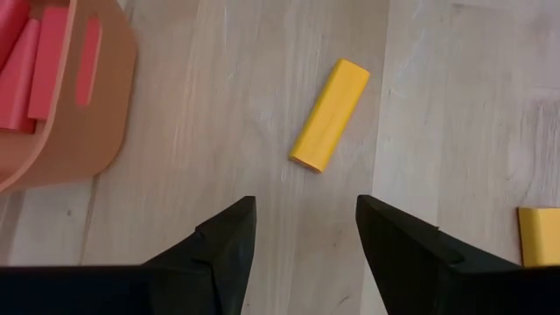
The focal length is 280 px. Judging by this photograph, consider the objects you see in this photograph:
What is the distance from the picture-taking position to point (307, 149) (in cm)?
18.2

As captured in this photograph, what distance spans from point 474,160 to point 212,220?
0.639ft

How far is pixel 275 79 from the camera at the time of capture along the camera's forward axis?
202mm

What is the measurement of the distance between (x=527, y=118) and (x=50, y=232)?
0.340m

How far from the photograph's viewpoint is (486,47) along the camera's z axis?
20.7 cm

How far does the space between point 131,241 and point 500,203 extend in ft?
0.827

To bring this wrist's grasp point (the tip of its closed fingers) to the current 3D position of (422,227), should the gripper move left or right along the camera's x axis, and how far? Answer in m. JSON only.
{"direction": "right", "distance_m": 0.029}

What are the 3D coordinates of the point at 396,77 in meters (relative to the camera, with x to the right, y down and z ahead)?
(0.083, -0.059, 0.203)

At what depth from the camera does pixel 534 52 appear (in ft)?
0.678

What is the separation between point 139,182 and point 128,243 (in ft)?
0.135

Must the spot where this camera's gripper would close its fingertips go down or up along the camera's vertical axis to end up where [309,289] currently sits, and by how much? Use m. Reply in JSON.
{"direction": "down", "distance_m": 0.067}

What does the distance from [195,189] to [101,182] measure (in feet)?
0.213

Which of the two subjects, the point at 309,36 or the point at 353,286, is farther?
the point at 309,36

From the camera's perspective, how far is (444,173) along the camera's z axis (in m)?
0.195

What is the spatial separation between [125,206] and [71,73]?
0.097m

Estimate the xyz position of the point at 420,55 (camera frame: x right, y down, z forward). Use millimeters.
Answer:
(101, -76, 205)

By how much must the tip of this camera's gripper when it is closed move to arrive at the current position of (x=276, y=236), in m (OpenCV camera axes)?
(-0.014, 0.033, 0.080)

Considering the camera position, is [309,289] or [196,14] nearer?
[309,289]

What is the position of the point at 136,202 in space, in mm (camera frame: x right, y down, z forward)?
(-99, 29, 190)

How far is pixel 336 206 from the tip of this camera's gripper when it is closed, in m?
0.088

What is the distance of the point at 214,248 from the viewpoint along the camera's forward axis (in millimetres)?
64

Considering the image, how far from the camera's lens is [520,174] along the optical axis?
0.196 metres

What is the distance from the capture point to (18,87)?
18.1 centimetres

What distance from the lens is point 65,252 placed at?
0.186m
